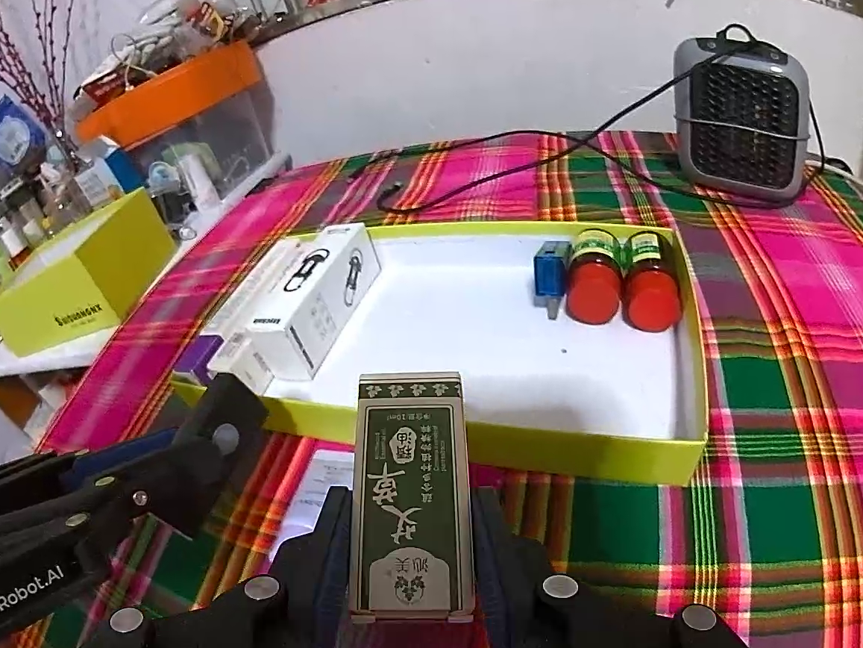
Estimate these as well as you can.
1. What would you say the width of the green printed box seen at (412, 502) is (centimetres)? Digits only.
2.9
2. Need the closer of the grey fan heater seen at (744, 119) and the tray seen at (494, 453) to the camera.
tray
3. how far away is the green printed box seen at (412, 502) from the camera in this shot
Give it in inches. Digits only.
4.5
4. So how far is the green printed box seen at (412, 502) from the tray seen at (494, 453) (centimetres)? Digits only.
8.2
